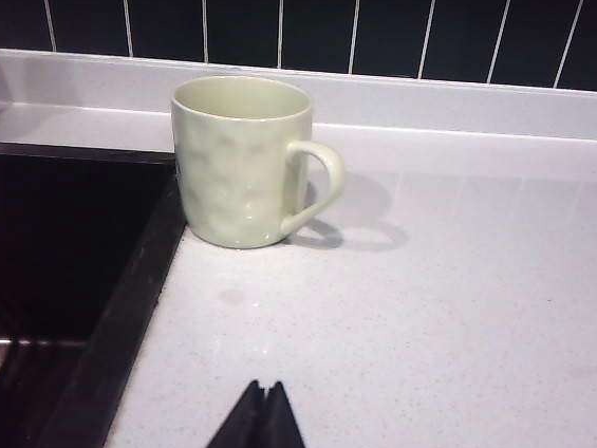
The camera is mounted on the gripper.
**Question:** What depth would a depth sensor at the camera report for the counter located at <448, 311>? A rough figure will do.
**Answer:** about 28 centimetres

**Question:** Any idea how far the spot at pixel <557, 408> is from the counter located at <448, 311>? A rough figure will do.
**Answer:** about 7 centimetres

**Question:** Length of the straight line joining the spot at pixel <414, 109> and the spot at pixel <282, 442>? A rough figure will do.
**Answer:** about 49 centimetres

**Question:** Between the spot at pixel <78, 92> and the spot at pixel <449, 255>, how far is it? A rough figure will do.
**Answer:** about 42 centimetres

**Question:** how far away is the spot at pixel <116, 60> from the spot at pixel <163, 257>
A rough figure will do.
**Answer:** about 29 centimetres

